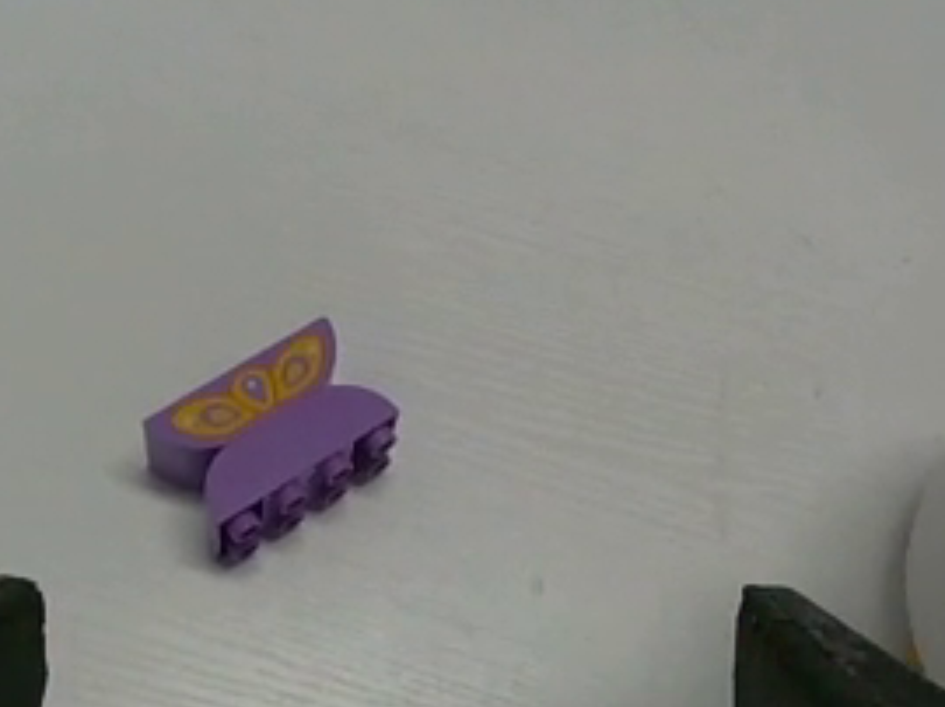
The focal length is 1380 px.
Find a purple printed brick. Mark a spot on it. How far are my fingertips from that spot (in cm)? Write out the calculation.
Where the fingertips would meet: pixel (382, 609), depth: about 14.9 cm
Purple printed brick: pixel (274, 439), depth: about 39.2 cm
Ahead = object depth - fingertip depth = 39.2 - 14.9 = 24.3 cm
Right of the fingertips: about -3.9 cm
Down from the fingertips: about -2.1 cm
Distance = sqrt(ahead^2 + right^2 + down^2) = sqrt(24.3^2 + (-3.9)^2 + (-2.1)^2) = 24.7 cm
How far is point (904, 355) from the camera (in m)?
0.469
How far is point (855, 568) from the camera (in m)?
0.434
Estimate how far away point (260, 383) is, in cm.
39.8
